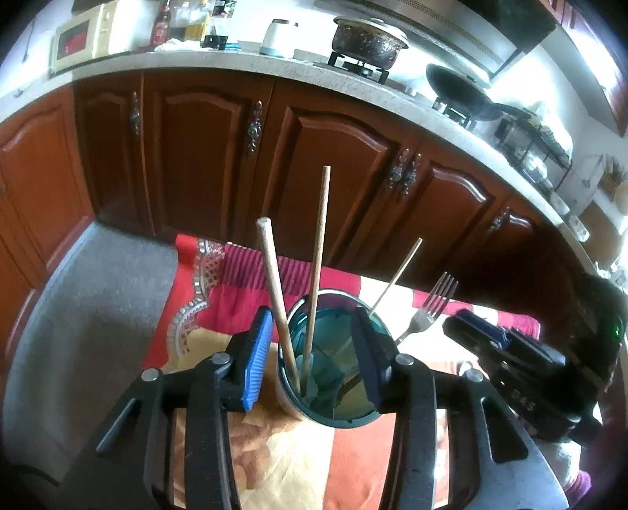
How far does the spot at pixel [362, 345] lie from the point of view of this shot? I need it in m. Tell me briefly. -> The z-distance from the camera to the spot at pixel [362, 345] is 0.099 meters.
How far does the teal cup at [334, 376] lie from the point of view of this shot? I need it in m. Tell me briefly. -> The z-distance from the camera to the teal cup at [334, 376] is 0.212 meters.
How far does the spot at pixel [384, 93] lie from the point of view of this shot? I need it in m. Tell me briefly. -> The z-distance from the camera to the spot at pixel [384, 93] is 0.448 meters.
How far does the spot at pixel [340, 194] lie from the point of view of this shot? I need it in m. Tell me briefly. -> The z-distance from the camera to the spot at pixel [340, 194] is 0.689 meters.
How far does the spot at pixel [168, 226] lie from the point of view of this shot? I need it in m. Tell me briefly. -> The z-distance from the camera to the spot at pixel [168, 226] is 0.834 meters.
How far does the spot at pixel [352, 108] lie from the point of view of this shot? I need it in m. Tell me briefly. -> The z-distance from the camera to the spot at pixel [352, 108] is 0.501 meters.
